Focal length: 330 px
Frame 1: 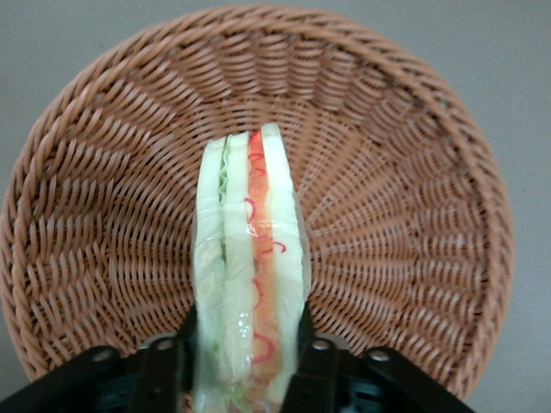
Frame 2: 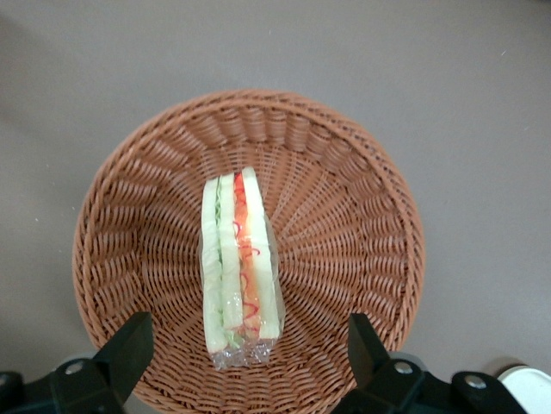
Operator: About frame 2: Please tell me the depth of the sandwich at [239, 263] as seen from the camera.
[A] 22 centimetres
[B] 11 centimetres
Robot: A
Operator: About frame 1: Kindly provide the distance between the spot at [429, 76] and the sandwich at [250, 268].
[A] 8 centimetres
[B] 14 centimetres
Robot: B
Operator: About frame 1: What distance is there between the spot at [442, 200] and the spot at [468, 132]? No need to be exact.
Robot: 4 centimetres.
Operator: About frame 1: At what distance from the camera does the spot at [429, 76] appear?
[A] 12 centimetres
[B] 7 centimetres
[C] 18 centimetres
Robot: C
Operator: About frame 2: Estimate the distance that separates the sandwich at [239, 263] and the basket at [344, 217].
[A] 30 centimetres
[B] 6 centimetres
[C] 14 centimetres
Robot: C
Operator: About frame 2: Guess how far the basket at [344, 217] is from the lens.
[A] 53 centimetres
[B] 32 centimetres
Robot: B
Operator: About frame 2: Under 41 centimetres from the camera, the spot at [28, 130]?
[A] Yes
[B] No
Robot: A
